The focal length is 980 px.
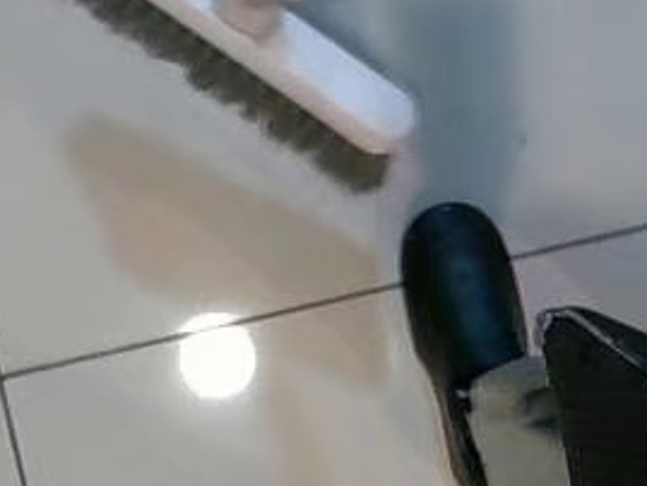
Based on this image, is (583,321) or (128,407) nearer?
(583,321)

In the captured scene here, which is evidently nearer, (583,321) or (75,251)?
(583,321)

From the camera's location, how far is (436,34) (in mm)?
643

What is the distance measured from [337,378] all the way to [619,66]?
0.879 ft

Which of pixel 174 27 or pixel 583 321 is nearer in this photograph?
pixel 583 321

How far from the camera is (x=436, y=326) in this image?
0.632m

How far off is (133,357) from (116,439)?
0.056 m

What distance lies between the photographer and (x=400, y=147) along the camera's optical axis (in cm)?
64.6

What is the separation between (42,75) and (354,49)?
20.9 centimetres

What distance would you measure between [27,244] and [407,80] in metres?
0.274

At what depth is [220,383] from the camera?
2.135 ft

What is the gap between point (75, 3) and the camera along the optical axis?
641 mm

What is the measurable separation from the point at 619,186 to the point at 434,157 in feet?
0.383

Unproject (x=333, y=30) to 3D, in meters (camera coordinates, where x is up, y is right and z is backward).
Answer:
(0.139, 0.005, -0.639)

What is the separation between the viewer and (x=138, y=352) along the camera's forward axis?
64.5 cm

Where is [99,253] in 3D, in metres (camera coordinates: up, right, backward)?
(-0.007, -0.150, -0.643)

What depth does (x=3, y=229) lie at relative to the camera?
0.640 metres

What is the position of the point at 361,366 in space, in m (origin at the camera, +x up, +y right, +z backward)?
(-0.081, 0.023, -0.653)

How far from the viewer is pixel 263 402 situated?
651mm

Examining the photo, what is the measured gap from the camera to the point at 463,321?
628mm

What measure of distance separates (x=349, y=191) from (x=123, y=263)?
15.7cm
